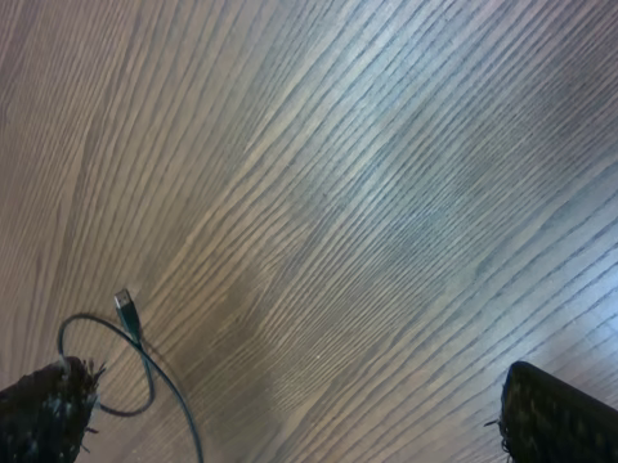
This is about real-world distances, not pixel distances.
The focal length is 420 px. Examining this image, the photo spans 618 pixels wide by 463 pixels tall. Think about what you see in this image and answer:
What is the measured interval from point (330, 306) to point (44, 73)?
297 millimetres

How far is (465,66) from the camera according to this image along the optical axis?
0.230 meters

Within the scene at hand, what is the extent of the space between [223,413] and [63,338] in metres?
0.199

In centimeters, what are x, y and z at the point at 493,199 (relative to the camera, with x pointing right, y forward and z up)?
(11.0, 24.8, 1.9)

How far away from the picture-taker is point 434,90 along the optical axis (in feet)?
0.785

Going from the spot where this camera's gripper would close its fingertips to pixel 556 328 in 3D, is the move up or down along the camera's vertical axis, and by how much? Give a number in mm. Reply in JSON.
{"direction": "down", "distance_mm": 26}

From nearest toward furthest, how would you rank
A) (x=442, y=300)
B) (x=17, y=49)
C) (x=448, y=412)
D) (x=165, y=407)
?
(x=442, y=300) → (x=448, y=412) → (x=17, y=49) → (x=165, y=407)

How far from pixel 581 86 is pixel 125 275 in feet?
1.204

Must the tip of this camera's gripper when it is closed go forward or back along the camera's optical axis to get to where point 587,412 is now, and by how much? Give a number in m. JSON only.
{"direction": "back", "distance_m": 0.024}

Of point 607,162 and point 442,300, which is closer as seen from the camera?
point 607,162

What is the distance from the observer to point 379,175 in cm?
26.7

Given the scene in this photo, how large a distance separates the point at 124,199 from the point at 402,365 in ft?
0.854

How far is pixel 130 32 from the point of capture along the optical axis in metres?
0.293

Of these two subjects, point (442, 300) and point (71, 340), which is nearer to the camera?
point (442, 300)

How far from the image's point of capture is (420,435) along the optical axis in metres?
0.324

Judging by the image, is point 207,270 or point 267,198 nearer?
point 267,198

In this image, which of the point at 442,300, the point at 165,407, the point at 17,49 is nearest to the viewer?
the point at 442,300

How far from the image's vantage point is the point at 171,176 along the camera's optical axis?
1.059ft

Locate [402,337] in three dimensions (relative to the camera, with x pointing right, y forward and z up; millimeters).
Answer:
(67, 301, -76)

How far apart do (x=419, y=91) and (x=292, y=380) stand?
0.802ft

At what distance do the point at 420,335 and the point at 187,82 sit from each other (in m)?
0.242

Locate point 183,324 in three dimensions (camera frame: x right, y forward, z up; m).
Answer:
(-0.113, 0.372, -0.084)

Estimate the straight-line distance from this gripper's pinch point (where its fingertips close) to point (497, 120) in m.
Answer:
0.200

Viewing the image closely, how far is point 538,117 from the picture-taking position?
0.226 metres

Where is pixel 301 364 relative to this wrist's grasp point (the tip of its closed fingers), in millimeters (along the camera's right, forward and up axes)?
(-4, 246, -74)

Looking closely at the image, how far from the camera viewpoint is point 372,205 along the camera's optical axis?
0.275m

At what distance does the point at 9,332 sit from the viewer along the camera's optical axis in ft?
1.566
